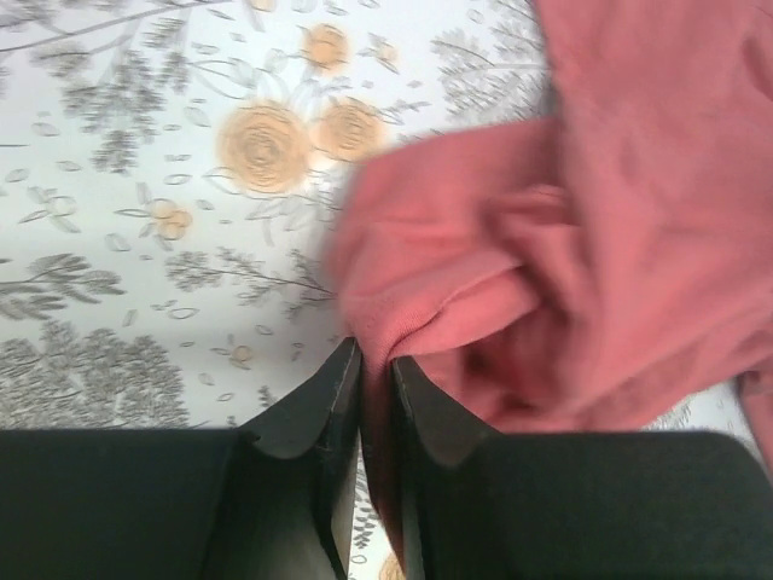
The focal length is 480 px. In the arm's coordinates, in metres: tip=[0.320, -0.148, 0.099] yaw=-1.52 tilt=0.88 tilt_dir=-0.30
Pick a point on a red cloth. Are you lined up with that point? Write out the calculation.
Red cloth: pixel (570, 265)
Going straight down, the gripper lands at: (307, 320)
Offset right in the picture ~ 0.108 m
Offset up in the picture ~ 0.028 m
Picture right, in the arm's axes = (cos(yaw), sin(yaw)) = (cos(-1.52), sin(-1.52)) = (0.051, -0.999)
Picture up, in the arm's axes = (-sin(yaw), cos(yaw)) = (0.999, 0.051)
Move = offset right * picture right + offset up * picture up = 0.108 * (0.051, -0.999) + 0.028 * (0.999, 0.051) = (0.033, -0.106) m
New position = tip + move = (0.320, -0.148) + (0.033, -0.106) = (0.353, -0.254) m
Distance to move = sqrt(0.033**2 + (-0.106)**2) = 0.111 m
Lined up (within 0.02 m)? 0.111 >= 0.02, so no
